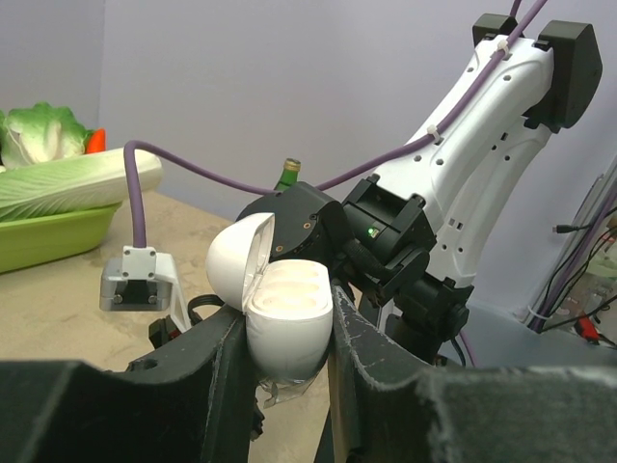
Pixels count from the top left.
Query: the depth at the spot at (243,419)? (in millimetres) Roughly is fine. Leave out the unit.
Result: 99
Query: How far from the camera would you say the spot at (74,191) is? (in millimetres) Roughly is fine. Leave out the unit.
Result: 469
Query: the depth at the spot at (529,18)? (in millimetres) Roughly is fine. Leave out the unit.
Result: 321
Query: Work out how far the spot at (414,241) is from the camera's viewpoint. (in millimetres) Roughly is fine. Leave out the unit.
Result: 295
